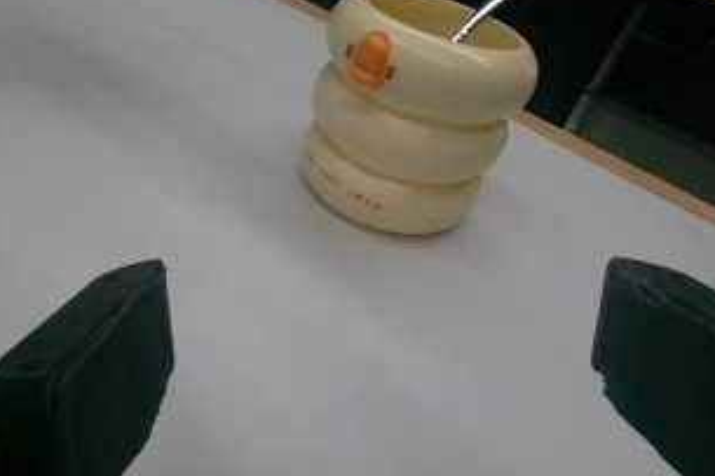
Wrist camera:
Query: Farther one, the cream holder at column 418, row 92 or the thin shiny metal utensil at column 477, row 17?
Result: Checking the cream holder at column 418, row 92 against the thin shiny metal utensil at column 477, row 17, the farther from the camera turns out to be the thin shiny metal utensil.
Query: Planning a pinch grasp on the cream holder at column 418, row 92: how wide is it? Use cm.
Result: The width of the cream holder at column 418, row 92 is 9.3 cm.
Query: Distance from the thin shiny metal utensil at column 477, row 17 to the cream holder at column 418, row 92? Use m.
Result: The straight-line distance between the cream holder at column 418, row 92 and the thin shiny metal utensil at column 477, row 17 is 0.070 m.
